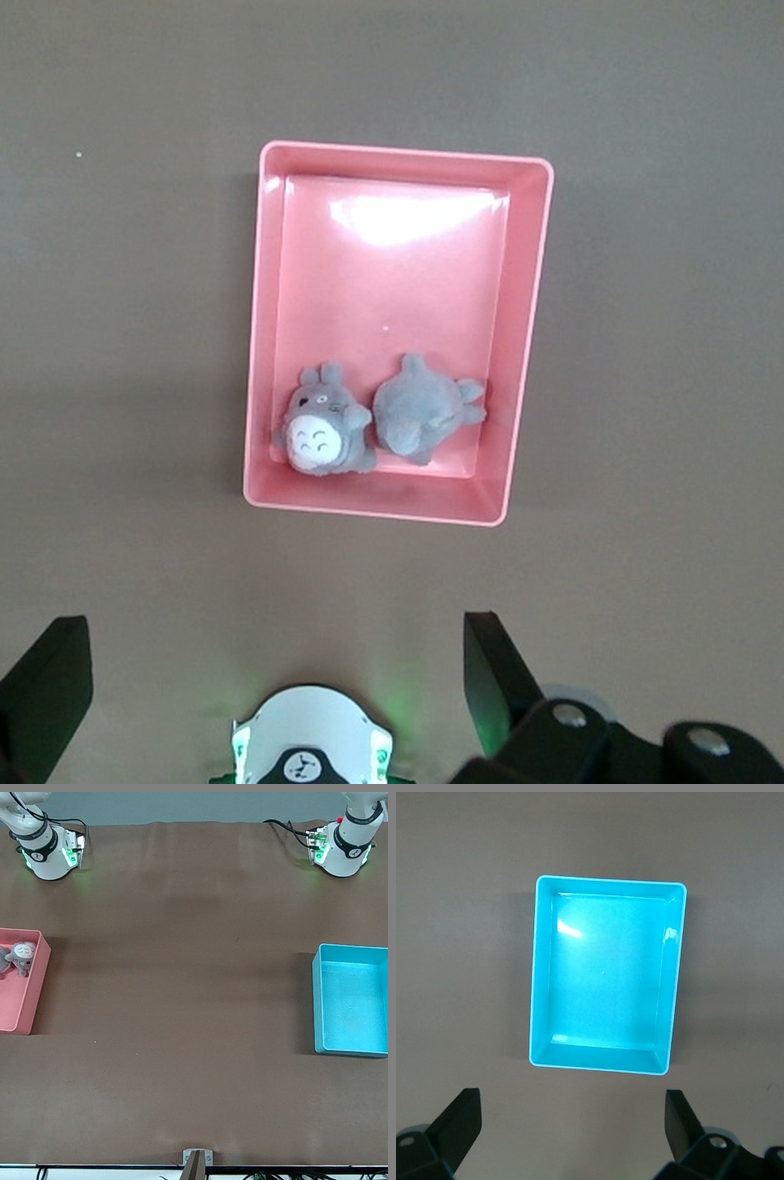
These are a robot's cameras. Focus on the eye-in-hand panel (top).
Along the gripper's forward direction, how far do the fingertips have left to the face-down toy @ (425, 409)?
The fingertips would come level with the face-down toy @ (425, 409) after a forward move of 431 mm.
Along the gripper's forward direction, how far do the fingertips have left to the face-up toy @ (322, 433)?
The fingertips would come level with the face-up toy @ (322, 433) after a forward move of 432 mm.
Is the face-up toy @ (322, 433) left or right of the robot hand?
To line up with the face-up toy @ (322, 433), the gripper must shift right.
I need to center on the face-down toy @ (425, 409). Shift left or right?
Measured against the claw, the face-down toy @ (425, 409) lies right.
